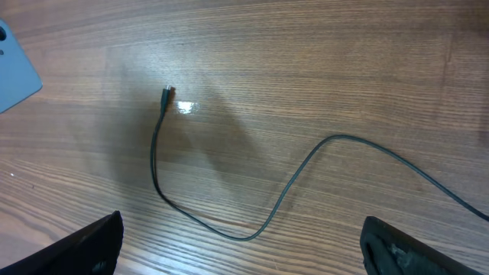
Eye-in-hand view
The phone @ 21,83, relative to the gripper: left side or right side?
left
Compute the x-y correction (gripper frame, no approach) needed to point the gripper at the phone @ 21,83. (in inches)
left by 8.2 in, up by 0.8 in
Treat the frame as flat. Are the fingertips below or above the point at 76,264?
above
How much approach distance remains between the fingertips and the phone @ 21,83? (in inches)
about 6.2 in
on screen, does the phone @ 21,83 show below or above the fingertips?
above
